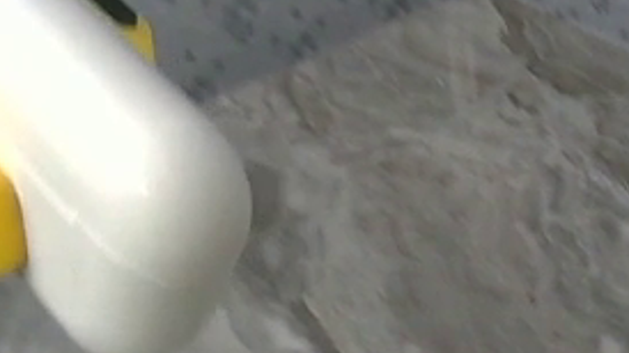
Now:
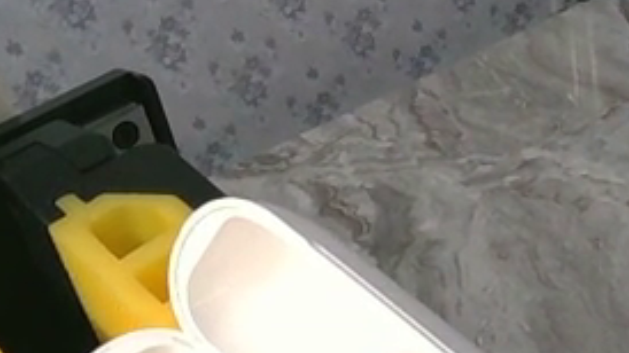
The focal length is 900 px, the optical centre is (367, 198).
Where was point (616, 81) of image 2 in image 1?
[483, 67]
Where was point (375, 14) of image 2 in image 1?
[252, 0]
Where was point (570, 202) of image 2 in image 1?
[433, 178]
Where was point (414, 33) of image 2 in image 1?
[292, 20]
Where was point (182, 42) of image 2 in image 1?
hidden
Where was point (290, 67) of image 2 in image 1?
[166, 49]
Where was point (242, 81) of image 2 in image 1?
hidden
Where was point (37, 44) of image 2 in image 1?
out of view
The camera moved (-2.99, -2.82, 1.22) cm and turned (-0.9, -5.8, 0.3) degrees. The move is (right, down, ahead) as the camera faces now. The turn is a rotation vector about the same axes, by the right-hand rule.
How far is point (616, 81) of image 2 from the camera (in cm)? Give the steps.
In image 1: (483, 67)
Lens distortion: small
Without the rotation = (483, 67) rotated by (0.9, 5.8, -0.3) degrees = (577, 49)
Disparity in x = 577 - 616 = -39 px
Pixels from centre = 577 - 367 = 210 px
Depth = (focal length * move right - pixels from centre * move ahead) / disparity = (900 * (-2.99) - 210 * 1.22) / (-39) = (-2691 - 256.2) / (-39) = -2947.2 / (-39) = 75.6 cm
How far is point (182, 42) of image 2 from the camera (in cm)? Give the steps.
In image 1: hidden, so can't triangulate
Depth by eye ≈ 75.8 cm
